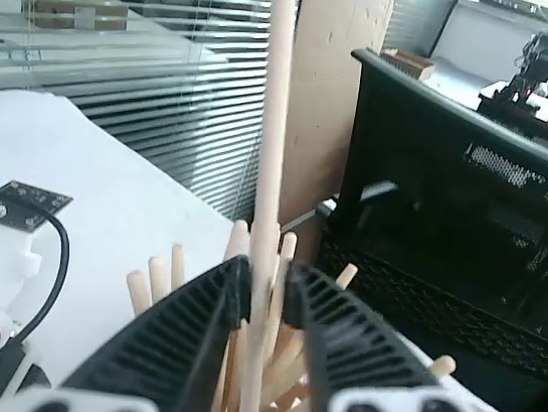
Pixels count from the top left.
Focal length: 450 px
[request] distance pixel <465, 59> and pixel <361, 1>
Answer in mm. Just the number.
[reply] 899
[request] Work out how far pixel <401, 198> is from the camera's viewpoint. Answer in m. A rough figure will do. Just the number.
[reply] 0.66
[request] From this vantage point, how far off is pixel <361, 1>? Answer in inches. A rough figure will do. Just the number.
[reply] 47
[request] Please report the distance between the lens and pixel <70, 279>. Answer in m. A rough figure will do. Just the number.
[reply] 0.38
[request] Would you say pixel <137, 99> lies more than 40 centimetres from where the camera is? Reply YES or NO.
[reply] YES
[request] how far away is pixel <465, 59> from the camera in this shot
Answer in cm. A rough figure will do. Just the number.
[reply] 189
